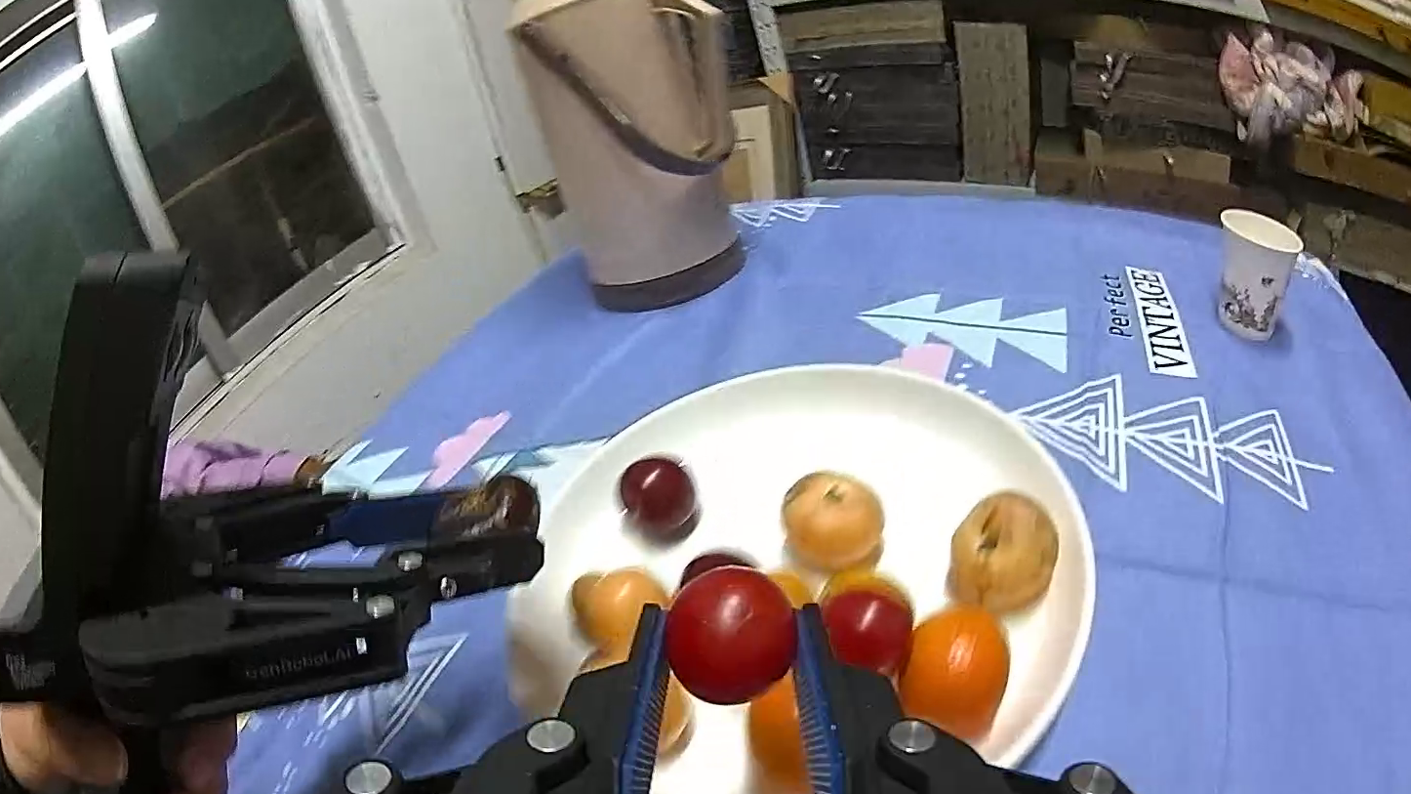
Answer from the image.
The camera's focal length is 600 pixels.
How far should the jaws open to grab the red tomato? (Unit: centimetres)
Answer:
2.5
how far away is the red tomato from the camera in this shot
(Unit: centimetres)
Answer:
10.8
